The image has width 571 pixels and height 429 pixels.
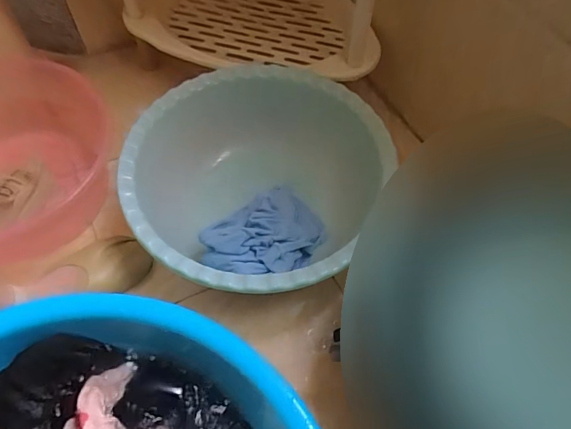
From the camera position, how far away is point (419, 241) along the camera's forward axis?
1.479 feet

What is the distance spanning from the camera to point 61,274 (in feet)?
1.921

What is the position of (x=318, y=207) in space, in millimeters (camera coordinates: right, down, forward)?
(52, -10, 687)

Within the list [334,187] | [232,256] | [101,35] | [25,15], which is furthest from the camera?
[101,35]

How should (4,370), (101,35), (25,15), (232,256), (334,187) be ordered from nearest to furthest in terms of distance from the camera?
1. (4,370)
2. (232,256)
3. (334,187)
4. (25,15)
5. (101,35)

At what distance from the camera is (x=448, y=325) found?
442mm

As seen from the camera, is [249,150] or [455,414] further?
[249,150]

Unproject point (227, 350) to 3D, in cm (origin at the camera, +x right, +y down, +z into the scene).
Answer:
(-5.6, 13.1, 41.6)

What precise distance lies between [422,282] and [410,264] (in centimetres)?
2.2

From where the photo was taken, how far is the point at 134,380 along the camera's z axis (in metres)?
0.454

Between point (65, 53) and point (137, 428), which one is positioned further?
point (65, 53)

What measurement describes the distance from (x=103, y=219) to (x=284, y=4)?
0.551 metres

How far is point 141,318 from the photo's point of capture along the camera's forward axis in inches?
16.94

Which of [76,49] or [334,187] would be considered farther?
[76,49]

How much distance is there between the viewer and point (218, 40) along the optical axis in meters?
0.807

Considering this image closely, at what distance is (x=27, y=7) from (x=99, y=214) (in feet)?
1.285

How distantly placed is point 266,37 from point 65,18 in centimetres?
34.7

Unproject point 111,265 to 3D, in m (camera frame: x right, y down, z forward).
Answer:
(-0.245, 0.072, 0.610)

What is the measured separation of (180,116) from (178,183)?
103 millimetres

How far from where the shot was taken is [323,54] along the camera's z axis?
2.558 ft

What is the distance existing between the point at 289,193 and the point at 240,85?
0.185 metres

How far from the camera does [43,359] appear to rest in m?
0.433

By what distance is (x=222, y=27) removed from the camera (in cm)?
83.2
